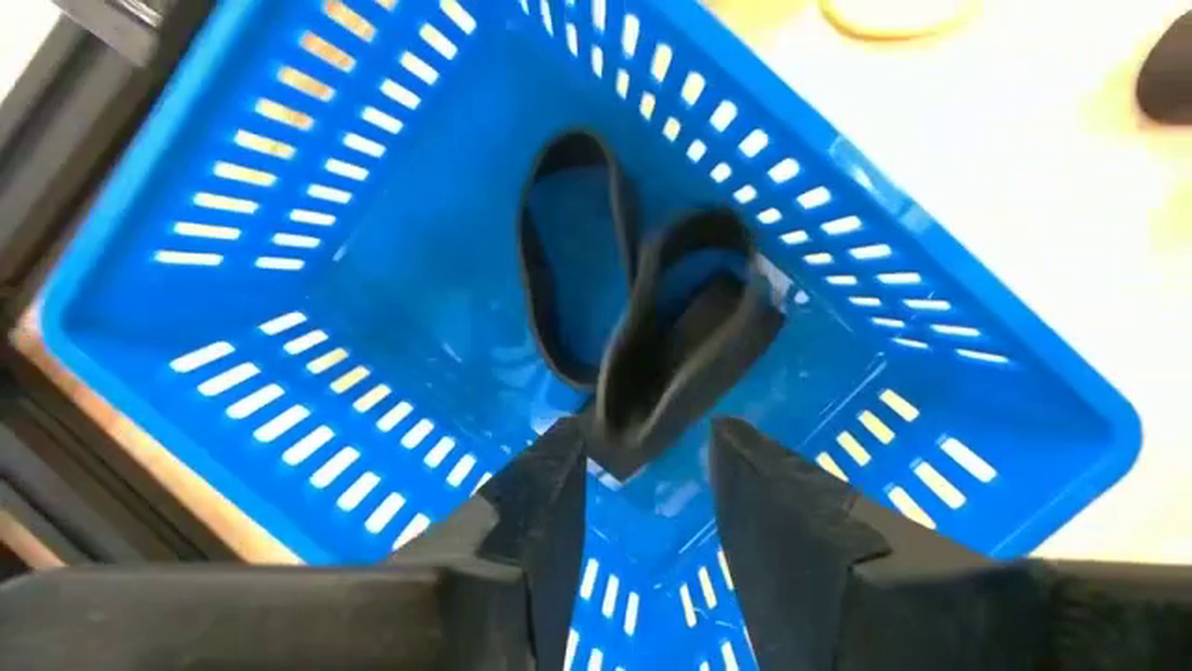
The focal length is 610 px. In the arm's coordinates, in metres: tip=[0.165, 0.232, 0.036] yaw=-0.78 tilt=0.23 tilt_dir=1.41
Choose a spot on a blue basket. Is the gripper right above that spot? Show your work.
Blue basket: at (1043, 390)
Spot straight below the gripper: (660, 413)
Error right in the image ≈ 0.062 m
Error up in the image ≈ 0.012 m
Image right, in the arm's axes = (cos(yaw), sin(yaw)) = (cos(-0.78), sin(-0.78)) = (0.711, -0.703)
Image up, in the arm's axes = (-sin(yaw), cos(yaw)) = (0.703, 0.711)
Move = error right × image right + error up × image up = 0.062 × (0.711, -0.703) + 0.012 × (0.703, 0.711) = (0.053, -0.035) m
Target = tip + move = (0.165, 0.232) + (0.053, -0.035) = (0.218, 0.197) m
Length of the move = √(0.053² + (-0.035)²) = 0.064 m
Lined up (within 0.02 m)? 0.064 ≥ 0.02, so no
